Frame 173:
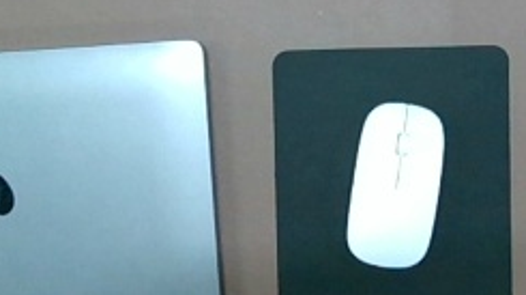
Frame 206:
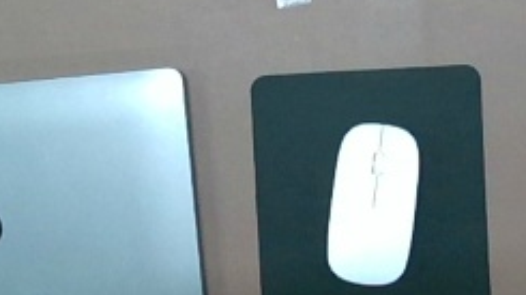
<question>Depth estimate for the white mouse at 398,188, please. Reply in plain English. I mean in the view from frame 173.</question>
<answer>Looks like 56.3 centimeters.</answer>
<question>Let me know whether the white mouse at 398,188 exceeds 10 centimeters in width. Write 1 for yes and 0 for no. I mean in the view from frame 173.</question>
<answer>0</answer>
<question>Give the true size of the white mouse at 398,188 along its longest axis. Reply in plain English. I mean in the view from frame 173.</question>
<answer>Estimated 11.3 centimeters.</answer>
